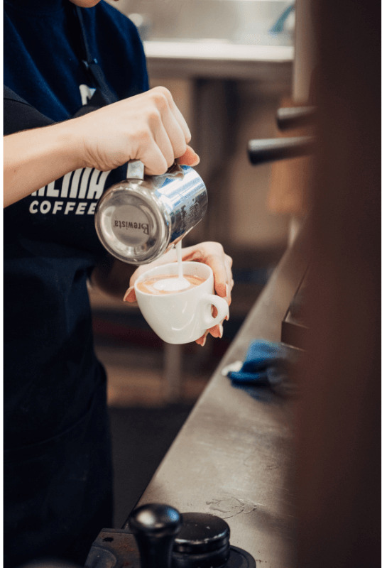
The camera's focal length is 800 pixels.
Which of these two is further from the camera: the blue cloth on counter, the white ceramic cup? The blue cloth on counter.
Is the stainless steel milk pitcher located at <149, 212> or is the spot at pixel <187, 470> the farther one from the camera? The spot at pixel <187, 470>.
I'd like the distance from the camera to the spot at pixel <81, 454>. Use cm. 131.3cm.
